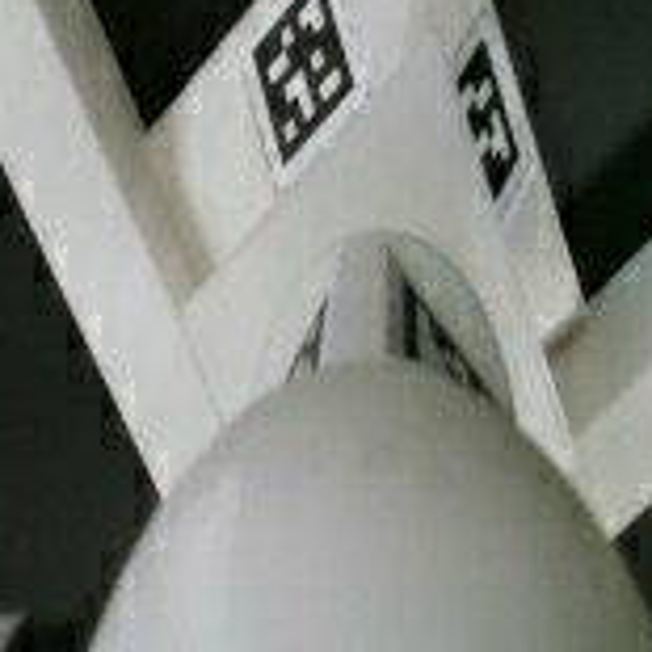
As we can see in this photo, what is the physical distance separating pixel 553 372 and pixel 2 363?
15.6 cm

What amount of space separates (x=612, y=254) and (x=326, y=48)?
88 mm

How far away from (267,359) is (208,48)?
6.9 centimetres

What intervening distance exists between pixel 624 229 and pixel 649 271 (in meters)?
0.012

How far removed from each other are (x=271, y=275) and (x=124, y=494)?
0.101 metres

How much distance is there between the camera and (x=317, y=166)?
120 mm

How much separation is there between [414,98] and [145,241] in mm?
69

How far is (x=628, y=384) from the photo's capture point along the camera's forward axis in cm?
16.1

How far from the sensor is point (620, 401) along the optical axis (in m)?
0.162

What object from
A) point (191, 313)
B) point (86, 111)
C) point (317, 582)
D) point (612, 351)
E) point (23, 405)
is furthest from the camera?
point (23, 405)

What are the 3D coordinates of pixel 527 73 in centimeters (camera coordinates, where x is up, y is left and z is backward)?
(3.7, -5.3, -17.6)

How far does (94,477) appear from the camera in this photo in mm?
202

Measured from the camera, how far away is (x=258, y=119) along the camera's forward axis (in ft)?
0.537

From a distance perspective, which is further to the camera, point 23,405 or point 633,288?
point 23,405

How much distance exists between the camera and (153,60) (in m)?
0.174

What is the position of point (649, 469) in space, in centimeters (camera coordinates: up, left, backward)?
(-2.0, -7.9, -16.6)

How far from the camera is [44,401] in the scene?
0.196m

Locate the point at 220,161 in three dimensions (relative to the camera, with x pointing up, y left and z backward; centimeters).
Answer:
(2.4, 2.7, -17.0)

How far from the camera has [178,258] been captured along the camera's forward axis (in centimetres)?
16.9

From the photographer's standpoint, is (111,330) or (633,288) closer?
(111,330)

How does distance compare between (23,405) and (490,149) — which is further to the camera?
(23,405)

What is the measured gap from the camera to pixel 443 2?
0.517 feet

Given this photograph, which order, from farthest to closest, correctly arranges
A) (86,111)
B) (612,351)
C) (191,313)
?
(612,351), (86,111), (191,313)
